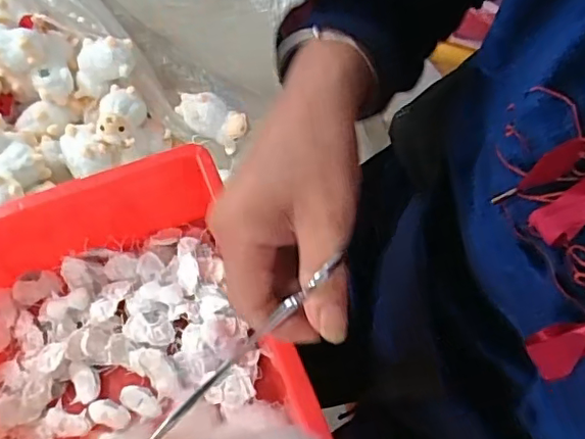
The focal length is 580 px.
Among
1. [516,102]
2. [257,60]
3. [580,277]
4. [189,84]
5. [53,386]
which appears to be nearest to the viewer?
[580,277]

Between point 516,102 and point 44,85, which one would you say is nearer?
point 516,102

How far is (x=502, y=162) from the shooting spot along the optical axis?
329 millimetres

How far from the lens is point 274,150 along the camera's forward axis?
0.919ft

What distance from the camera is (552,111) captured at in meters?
0.291

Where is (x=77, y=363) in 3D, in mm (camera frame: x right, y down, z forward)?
(-161, 108, 435)

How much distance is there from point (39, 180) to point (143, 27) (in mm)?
299

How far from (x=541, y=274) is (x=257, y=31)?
0.620 meters

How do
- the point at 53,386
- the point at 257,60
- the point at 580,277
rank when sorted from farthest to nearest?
the point at 257,60 > the point at 53,386 > the point at 580,277

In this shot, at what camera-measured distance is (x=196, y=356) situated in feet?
1.420

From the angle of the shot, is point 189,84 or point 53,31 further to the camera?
point 189,84

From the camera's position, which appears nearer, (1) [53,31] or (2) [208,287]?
(2) [208,287]

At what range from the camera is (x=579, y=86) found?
278mm

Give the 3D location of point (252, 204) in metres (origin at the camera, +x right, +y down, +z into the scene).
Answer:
(-0.019, -0.007, 0.276)

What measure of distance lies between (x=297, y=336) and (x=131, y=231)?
0.227 meters

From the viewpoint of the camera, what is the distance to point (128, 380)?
440 millimetres

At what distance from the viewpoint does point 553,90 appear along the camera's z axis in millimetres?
292

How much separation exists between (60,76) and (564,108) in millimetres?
805

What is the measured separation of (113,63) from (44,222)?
52.5cm

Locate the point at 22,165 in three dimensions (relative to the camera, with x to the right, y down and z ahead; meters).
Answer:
(-0.383, -0.076, 0.826)

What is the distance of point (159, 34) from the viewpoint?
3.093 ft

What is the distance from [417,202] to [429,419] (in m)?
0.161

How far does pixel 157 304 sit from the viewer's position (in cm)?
45.0
